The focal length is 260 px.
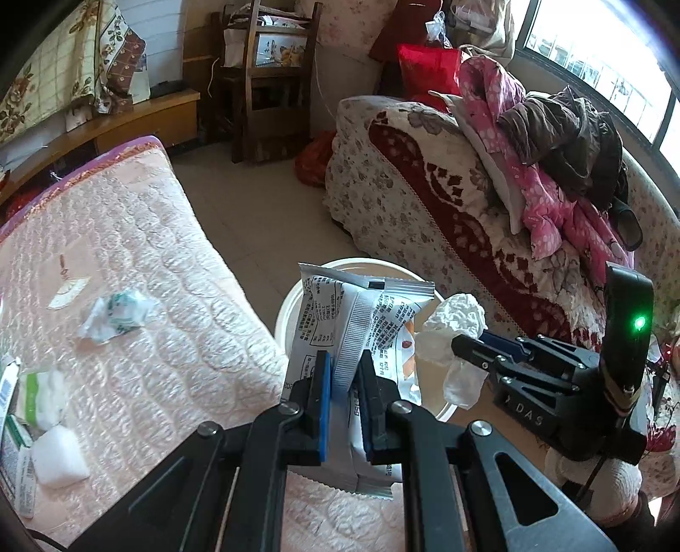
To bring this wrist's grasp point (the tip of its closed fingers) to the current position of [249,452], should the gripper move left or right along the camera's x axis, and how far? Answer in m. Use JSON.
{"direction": "left", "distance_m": 0.023}

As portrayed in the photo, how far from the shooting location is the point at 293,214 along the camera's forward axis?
100.1 centimetres

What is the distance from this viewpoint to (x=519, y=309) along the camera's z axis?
46.7cm

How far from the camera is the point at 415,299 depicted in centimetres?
14.7

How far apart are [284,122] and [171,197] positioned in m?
1.083

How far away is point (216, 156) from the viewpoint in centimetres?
120.2

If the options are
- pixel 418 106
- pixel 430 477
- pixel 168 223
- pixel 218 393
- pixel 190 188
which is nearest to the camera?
pixel 430 477

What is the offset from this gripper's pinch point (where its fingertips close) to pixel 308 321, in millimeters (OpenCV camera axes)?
(-15, -19, 1)

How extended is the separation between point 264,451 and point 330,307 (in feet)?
0.253

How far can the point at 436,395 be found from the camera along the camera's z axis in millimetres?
352

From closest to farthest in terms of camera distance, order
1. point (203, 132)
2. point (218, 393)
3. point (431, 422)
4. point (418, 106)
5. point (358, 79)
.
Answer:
point (431, 422), point (218, 393), point (418, 106), point (358, 79), point (203, 132)

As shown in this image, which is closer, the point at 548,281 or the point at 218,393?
the point at 218,393

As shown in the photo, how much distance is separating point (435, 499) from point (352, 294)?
91 millimetres

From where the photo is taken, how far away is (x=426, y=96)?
61.9 cm

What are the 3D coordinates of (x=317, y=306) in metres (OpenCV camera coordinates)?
(-0.011, 0.008, 0.130)

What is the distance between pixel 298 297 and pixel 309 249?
1.967 feet

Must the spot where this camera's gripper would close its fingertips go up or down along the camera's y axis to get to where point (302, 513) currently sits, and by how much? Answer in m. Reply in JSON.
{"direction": "down", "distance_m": 0.116}

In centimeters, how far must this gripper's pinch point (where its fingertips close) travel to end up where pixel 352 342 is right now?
2.3

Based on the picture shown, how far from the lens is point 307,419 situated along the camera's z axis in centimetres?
7.4

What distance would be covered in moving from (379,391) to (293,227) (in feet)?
3.060

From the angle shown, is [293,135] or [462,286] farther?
[293,135]

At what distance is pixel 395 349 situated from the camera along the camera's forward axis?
133 millimetres

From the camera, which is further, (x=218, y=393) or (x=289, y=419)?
(x=218, y=393)

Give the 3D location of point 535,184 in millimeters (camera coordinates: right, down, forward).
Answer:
(402, -218, 388)

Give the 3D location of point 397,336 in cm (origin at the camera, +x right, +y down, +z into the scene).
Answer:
(3.1, 2.4, 13.6)

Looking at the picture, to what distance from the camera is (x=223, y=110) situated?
113.4 centimetres

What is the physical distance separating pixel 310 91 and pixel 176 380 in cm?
143.3
